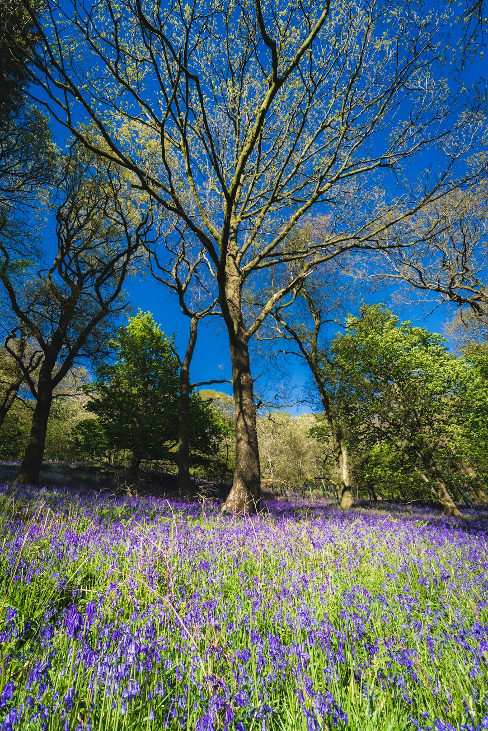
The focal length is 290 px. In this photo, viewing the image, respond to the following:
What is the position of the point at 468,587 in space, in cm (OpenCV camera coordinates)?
(234, 232, 303)

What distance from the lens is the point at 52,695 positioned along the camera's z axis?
122 cm

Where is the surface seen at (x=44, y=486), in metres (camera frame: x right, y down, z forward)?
(-6.82, 4.12, 9.90)

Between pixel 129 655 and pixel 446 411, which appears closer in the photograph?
pixel 129 655

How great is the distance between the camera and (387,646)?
1.97 metres

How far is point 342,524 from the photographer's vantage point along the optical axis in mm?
6906

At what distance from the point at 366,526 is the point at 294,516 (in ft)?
5.98

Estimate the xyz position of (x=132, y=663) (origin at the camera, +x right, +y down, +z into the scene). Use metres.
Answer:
(-0.53, 1.42, 1.38)

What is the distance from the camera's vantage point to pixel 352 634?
6.63ft

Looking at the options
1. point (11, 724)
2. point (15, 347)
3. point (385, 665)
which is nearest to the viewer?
point (11, 724)

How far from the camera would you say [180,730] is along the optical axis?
1236mm

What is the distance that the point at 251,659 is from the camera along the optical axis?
169cm

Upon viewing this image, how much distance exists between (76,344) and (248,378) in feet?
19.7

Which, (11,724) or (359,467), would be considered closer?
(11,724)

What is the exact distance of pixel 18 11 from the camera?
6.44 metres

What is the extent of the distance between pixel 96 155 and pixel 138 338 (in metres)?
10.7

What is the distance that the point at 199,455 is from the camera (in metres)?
20.8

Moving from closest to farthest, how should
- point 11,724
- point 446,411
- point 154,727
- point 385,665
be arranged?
point 11,724, point 154,727, point 385,665, point 446,411

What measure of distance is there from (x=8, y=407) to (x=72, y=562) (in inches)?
545

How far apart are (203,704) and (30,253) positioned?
1417 cm

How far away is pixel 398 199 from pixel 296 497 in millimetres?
19964

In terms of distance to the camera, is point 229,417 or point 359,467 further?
point 229,417

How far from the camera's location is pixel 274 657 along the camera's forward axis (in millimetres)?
1708
